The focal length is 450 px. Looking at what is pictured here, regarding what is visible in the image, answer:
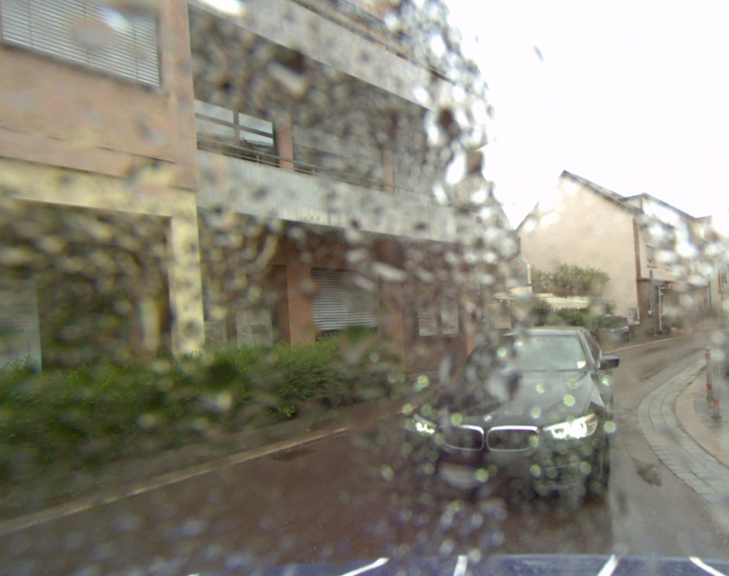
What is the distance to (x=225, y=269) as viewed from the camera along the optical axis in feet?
34.3

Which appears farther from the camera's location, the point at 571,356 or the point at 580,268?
the point at 580,268

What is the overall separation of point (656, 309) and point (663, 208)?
7722 millimetres

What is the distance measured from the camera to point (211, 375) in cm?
633

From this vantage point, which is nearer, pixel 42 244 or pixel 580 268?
pixel 42 244

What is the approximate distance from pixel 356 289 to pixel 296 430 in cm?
580

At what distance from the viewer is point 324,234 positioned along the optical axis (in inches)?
417

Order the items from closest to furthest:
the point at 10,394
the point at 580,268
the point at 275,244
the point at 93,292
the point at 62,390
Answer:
the point at 10,394, the point at 62,390, the point at 93,292, the point at 275,244, the point at 580,268

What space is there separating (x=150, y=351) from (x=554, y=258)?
26.0 meters

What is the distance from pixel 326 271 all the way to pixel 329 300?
75cm

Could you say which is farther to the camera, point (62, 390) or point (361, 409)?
point (361, 409)

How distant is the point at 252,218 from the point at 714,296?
143ft

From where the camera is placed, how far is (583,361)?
476 centimetres

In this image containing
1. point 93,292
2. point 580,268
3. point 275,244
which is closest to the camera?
point 93,292

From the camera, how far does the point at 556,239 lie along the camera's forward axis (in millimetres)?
28982

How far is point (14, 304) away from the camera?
28.4 ft

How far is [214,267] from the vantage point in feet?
33.8

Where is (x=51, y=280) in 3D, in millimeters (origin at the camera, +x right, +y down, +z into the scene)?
(-4975, -61, 8867)

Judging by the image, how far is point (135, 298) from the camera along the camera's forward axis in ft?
31.2

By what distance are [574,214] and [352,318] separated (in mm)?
21773

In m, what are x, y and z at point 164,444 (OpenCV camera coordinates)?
(-2.26, 1.86, 5.82)

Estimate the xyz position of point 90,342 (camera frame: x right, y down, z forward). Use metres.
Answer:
(-5.01, 1.11, 9.93)

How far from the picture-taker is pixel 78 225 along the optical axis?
7304 millimetres
